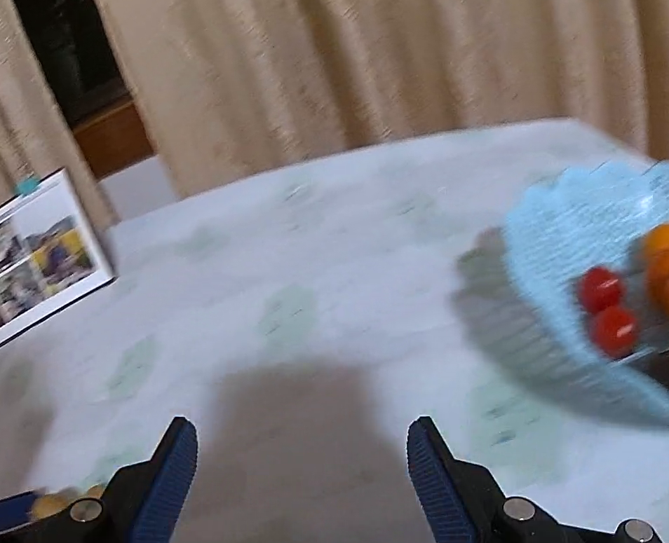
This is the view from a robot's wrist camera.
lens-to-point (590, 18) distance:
582 mm
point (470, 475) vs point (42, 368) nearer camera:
Point (470, 475)
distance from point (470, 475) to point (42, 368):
386 mm
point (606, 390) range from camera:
176 mm
